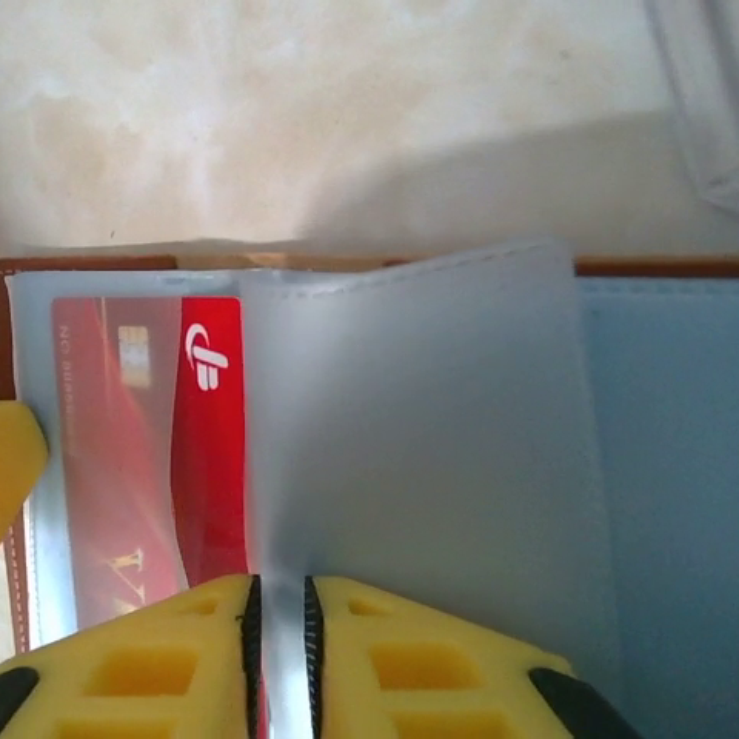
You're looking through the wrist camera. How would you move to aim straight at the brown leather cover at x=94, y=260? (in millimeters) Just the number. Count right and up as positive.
-38, 40
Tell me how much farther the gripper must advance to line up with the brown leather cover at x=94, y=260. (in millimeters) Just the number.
51
